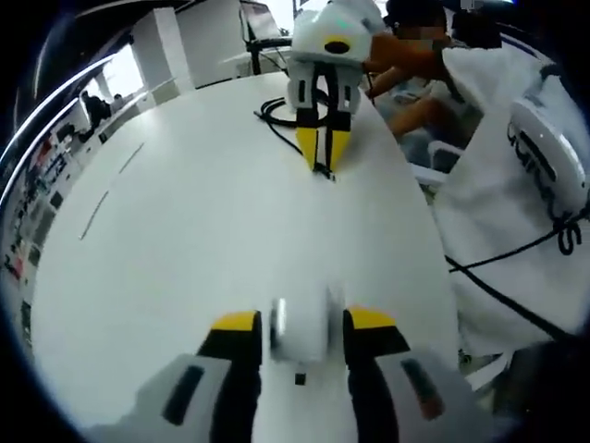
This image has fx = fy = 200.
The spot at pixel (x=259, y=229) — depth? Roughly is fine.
18 cm

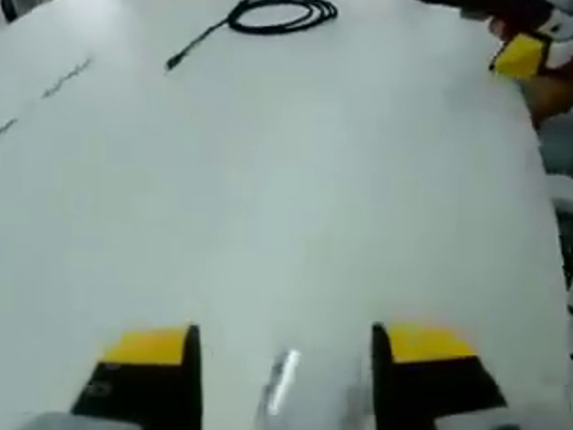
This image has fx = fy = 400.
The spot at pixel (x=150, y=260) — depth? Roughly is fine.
25 cm

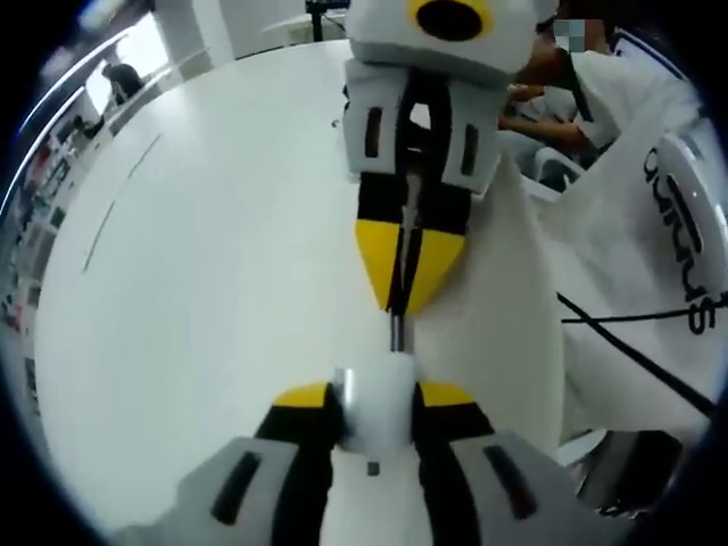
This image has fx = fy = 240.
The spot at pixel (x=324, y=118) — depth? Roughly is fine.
22 cm

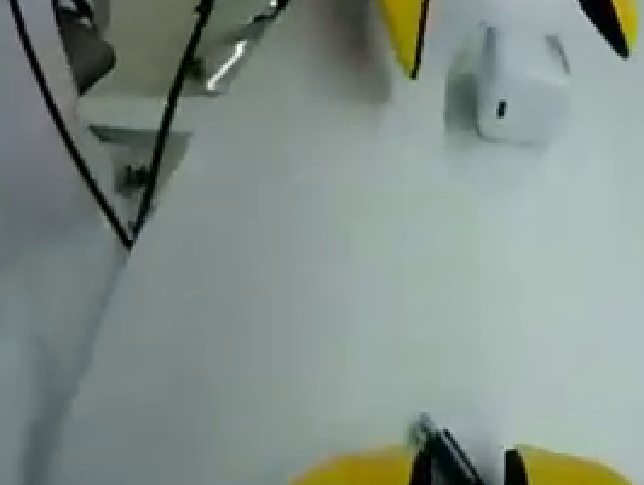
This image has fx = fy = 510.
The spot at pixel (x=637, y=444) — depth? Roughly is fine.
12 cm

